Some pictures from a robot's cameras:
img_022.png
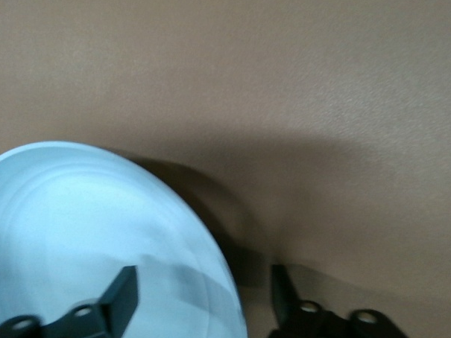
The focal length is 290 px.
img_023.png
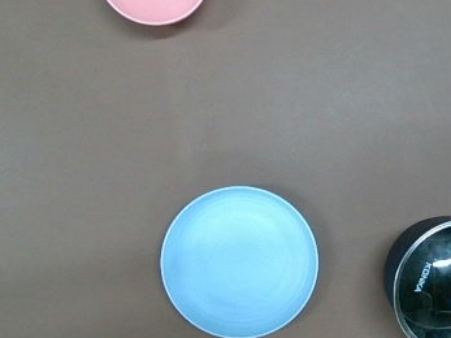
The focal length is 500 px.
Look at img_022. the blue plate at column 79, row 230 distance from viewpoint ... 0.18 metres.
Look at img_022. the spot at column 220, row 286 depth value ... 0.15 metres.
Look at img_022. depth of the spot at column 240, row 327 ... 0.14 metres.
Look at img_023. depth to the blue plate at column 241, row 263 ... 0.65 metres.
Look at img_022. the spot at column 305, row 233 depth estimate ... 0.15 metres.
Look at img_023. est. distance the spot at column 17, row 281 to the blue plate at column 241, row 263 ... 0.29 metres.
